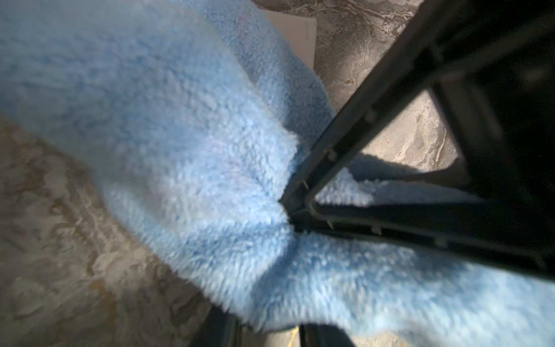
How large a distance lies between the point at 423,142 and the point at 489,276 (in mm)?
138

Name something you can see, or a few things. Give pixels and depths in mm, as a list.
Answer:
- tube (293, 33): 142 mm

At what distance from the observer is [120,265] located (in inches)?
3.37

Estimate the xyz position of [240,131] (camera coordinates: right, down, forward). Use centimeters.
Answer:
(-1.1, -1.1, 6.3)

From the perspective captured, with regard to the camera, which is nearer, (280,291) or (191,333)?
(280,291)

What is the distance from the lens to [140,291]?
0.281 feet

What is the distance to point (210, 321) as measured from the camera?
0.058 metres

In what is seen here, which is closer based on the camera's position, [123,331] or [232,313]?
[232,313]

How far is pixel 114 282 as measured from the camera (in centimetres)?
8.4

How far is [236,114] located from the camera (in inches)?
2.45

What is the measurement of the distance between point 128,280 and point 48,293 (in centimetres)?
2.7

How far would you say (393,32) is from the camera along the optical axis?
7.04 inches

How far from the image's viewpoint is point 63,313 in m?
0.077

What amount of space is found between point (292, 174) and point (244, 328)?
0.049 metres

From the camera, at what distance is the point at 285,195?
6.9 centimetres

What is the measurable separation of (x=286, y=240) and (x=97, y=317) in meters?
0.085

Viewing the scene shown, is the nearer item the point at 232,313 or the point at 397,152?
the point at 232,313

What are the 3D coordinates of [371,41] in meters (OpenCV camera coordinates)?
(0.083, -0.102, 0.167)
